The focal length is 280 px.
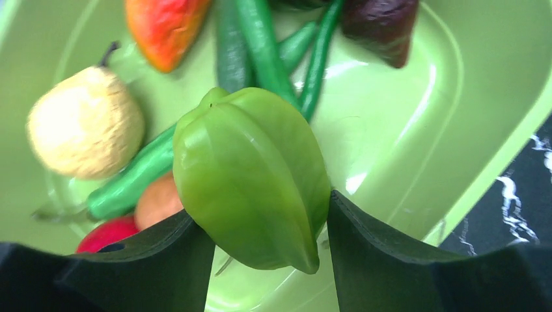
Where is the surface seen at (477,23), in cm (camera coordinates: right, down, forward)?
(11.7, -7.9, 16.2)

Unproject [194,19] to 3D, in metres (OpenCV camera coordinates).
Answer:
(-0.058, -0.099, 0.198)

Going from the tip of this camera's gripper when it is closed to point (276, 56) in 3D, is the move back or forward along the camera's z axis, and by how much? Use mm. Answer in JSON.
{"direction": "forward", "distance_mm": 24}

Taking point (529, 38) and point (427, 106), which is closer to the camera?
point (529, 38)

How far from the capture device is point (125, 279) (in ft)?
0.176

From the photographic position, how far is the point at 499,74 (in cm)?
15.1

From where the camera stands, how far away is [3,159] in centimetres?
21.5

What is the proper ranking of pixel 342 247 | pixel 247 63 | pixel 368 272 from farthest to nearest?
pixel 247 63
pixel 342 247
pixel 368 272

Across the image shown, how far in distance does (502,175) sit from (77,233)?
364 mm

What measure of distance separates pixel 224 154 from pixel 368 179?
0.166m

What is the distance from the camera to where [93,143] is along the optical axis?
193 millimetres

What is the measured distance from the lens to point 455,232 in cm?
22.6

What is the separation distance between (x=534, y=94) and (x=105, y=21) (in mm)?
275

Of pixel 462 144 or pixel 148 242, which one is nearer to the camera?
pixel 148 242

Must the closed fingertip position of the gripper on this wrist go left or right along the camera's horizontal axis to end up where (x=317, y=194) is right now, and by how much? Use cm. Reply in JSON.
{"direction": "right", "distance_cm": 1.9}

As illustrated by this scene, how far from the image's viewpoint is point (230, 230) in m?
0.104

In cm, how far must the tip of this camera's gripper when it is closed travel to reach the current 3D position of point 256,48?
9.0

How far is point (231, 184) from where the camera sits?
0.091 metres

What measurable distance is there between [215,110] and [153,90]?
182 millimetres

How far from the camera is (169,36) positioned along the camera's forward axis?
0.641 feet

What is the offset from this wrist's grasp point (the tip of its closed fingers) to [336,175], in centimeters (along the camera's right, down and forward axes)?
(5.1, -0.6, 8.0)

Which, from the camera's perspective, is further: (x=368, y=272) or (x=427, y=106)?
(x=427, y=106)

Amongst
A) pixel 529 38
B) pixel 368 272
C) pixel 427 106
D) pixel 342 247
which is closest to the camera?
pixel 368 272

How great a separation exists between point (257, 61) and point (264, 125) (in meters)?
0.094

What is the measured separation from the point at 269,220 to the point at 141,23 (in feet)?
0.560

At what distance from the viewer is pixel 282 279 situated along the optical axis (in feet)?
0.819

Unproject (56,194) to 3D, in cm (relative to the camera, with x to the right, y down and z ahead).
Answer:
(-20.3, 3.3, 25.8)
